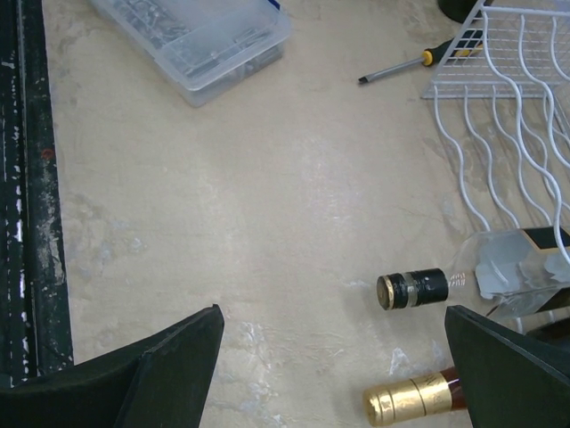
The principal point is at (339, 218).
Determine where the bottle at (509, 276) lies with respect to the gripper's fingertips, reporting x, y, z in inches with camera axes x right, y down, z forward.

(5.7, 0.5, 7.0)

